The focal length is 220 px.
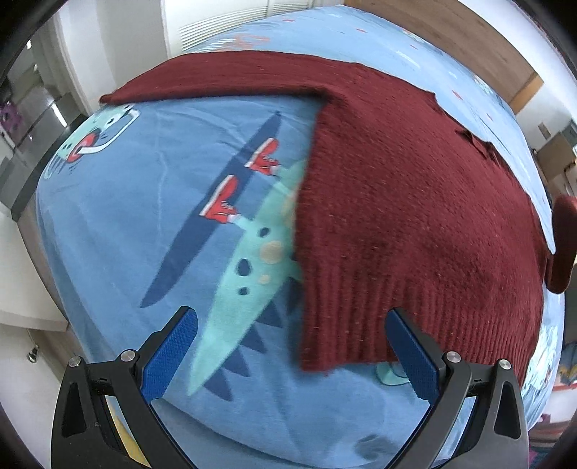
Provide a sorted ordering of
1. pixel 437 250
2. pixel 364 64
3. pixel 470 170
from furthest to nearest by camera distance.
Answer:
pixel 364 64
pixel 470 170
pixel 437 250

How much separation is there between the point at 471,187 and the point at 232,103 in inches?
13.04

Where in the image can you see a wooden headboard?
(451,33)

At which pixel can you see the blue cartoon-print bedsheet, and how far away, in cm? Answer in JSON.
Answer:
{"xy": [144, 201], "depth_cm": 17.4}

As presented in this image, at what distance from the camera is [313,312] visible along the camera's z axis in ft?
0.509

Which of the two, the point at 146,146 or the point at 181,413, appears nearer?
the point at 181,413

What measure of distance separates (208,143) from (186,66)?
0.200m

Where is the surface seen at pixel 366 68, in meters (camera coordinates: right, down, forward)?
(0.133, -0.302, 0.280)

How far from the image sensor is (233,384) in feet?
0.459

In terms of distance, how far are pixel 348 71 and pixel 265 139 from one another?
0.684 ft

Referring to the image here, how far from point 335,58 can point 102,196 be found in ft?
1.452

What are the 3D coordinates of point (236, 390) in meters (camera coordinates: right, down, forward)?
(-0.041, 0.112, 0.139)

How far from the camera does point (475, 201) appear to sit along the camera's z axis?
21.3 cm

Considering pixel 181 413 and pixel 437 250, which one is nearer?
pixel 181 413

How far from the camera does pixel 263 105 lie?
23.1 cm

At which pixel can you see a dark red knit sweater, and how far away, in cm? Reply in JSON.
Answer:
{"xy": [396, 201], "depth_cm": 19.5}

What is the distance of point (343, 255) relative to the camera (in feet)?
0.577

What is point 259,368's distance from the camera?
14.8 cm

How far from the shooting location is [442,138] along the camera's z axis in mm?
243

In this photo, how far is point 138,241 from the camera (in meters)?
0.163
